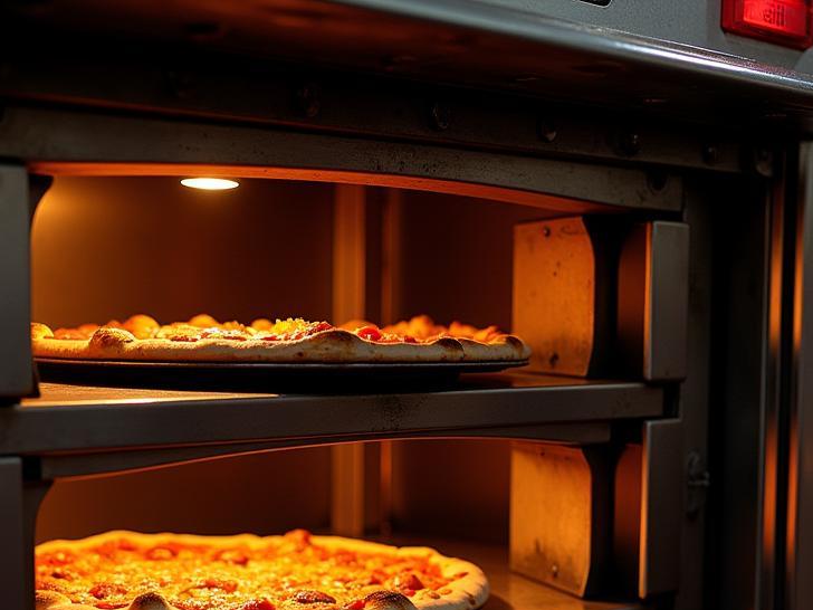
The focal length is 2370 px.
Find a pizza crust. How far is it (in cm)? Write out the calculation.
Pixel: (278, 349)
Endpoints: (35, 345), (528, 352)
Span in pixels = √((528 - 35)² + (352 - 345)²) = 493 px
True span ≈ 34.5 cm
Distance from the camera = focal length × true span / span in pixels = 2370 × 34.5 / 493 = 165.9 cm
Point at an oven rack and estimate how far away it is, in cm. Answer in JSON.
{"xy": [293, 417], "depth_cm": 159.4}
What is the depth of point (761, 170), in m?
1.86
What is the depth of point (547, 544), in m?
1.98
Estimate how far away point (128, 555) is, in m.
1.97
